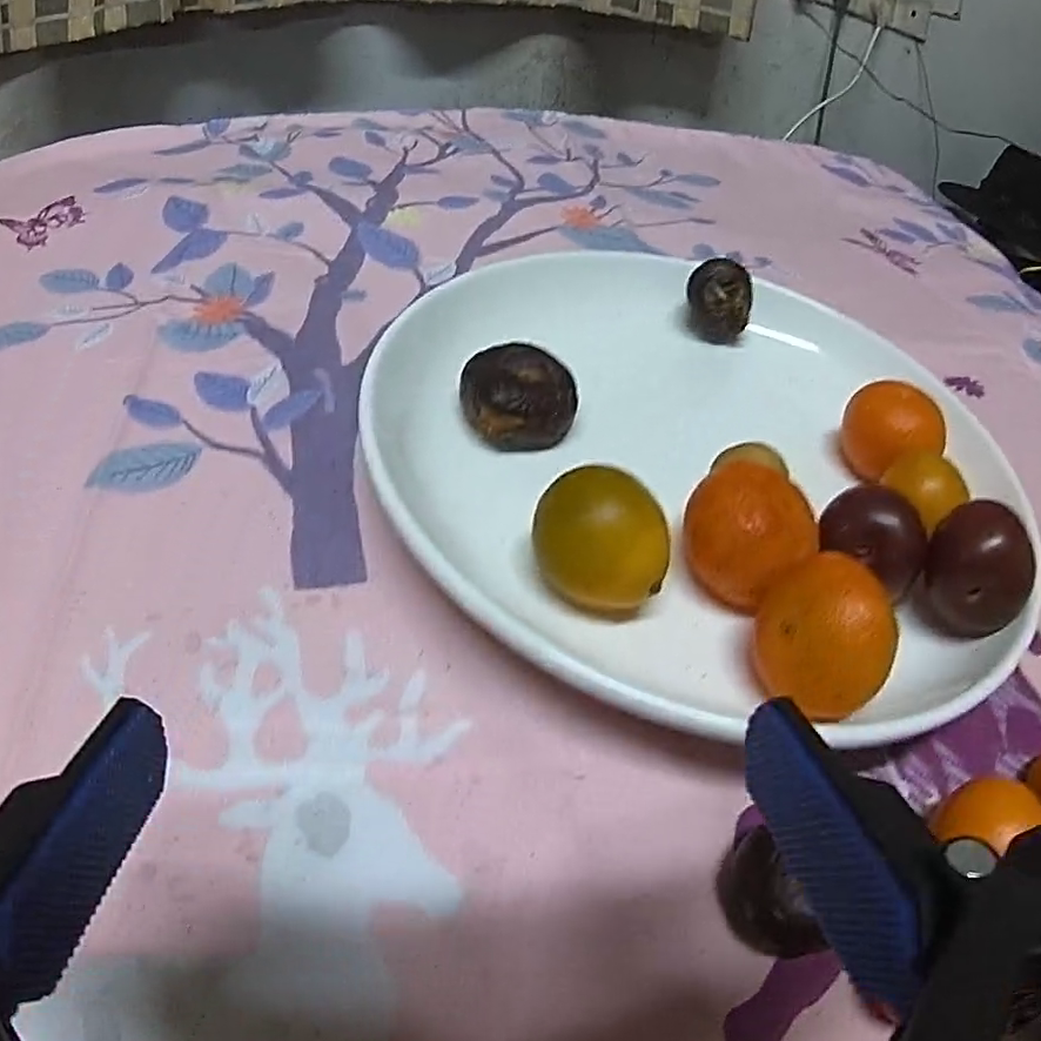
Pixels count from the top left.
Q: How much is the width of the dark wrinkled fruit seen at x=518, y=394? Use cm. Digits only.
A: 4.1
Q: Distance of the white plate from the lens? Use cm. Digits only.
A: 28.7
